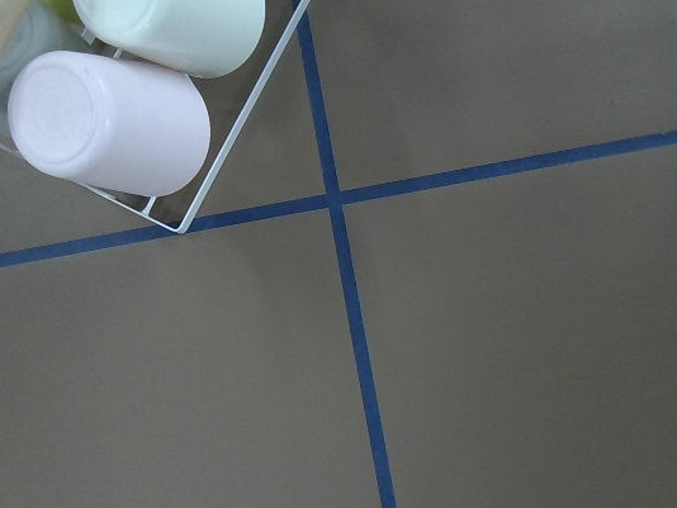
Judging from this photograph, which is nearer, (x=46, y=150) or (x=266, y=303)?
(x=46, y=150)

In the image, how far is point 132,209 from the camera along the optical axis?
1.372 ft

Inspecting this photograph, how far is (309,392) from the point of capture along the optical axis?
0.41 m

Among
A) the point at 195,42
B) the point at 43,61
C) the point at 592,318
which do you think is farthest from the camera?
the point at 592,318

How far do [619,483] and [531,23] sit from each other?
1.076 ft

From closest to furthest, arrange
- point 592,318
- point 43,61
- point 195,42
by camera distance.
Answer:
1. point 43,61
2. point 195,42
3. point 592,318

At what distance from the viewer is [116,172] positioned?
0.29m

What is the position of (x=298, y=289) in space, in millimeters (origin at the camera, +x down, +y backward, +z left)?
(25, -420, 29)

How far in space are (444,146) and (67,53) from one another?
25.4cm

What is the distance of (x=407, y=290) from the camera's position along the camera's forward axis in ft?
1.37

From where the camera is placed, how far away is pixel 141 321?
0.42 meters

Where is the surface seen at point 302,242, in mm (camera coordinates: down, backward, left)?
(-8, -423, 26)

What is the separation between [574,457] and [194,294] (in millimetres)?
288

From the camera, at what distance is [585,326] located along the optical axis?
0.41 metres

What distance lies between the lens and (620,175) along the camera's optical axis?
0.42 metres

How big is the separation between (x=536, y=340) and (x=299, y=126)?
0.23m

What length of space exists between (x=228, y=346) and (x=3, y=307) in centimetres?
17.0

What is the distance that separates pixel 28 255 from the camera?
16.96 inches

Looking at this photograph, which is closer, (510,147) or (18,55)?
(18,55)

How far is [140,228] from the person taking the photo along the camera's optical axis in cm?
42.8

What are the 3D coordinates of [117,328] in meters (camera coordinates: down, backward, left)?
(0.054, -0.423, 0.160)

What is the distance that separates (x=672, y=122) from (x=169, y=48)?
1.126ft
